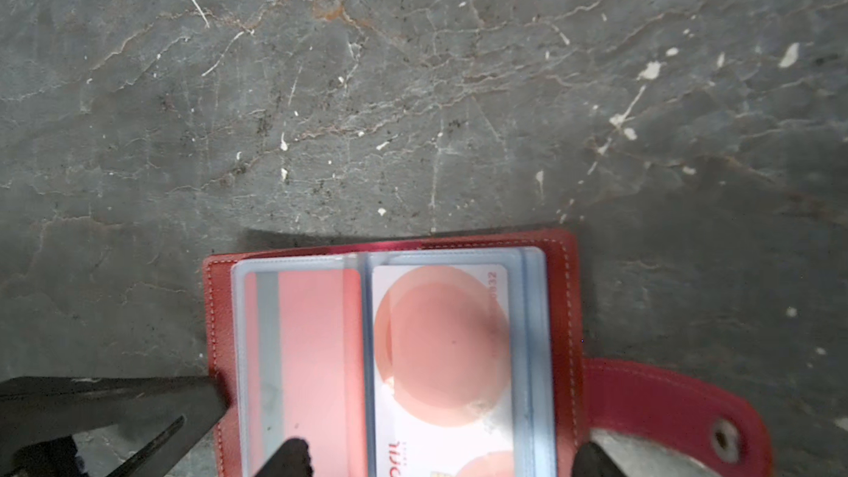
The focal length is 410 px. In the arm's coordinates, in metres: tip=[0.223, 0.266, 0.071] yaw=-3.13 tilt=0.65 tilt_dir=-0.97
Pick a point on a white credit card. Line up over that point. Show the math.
White credit card: at (439, 360)
Where the gripper would land: (489, 397)
Offset right in the image ~ -0.017 m
Offset up in the image ~ 0.010 m
Image right, in the arm's axes = (cos(yaw), sin(yaw)) = (cos(-3.13), sin(-3.13)) = (-1.000, -0.012)
Image up, in the arm's axes = (-sin(yaw), cos(yaw)) = (0.012, -1.000)
Move = offset right * image right + offset up * image up = -0.017 * (-1.000, -0.012) + 0.010 * (0.012, -1.000) = (0.017, -0.010) m
Target = tip + move = (0.223, 0.266) + (0.017, -0.010) = (0.240, 0.256) m
Length of the move = sqrt(0.017**2 + (-0.010)**2) = 0.01972 m
Already lined up (within 0.02 m)? 0.01972 < 0.02, so yes
